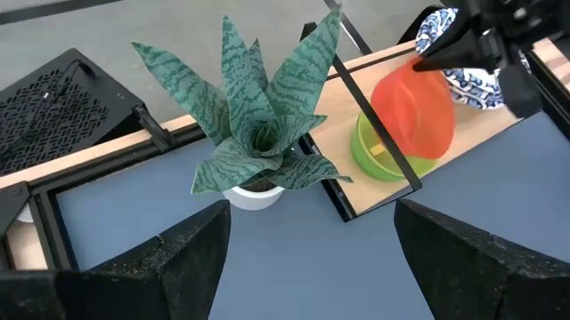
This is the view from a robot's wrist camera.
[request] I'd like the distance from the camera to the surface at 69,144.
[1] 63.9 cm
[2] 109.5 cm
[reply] [1]
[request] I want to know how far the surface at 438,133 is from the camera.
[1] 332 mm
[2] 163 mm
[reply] [1]
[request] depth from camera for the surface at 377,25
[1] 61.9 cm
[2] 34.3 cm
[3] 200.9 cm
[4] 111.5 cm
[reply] [3]
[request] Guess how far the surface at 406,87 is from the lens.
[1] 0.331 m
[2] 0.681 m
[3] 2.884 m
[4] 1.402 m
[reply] [1]
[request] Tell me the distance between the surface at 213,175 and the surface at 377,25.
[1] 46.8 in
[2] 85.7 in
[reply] [2]
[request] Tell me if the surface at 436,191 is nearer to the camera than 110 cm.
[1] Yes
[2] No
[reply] [1]
